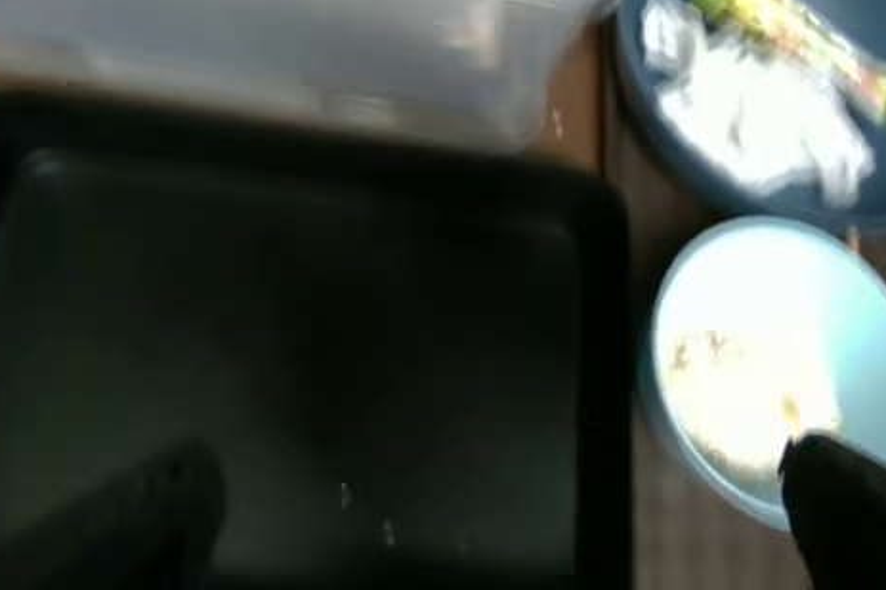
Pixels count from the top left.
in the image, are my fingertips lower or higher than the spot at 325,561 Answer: higher
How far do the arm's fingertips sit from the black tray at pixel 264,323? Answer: 18.8 cm
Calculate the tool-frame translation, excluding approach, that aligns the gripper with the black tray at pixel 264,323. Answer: 9.7 cm to the left, then 6.9 cm down
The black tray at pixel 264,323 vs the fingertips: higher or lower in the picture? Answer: higher
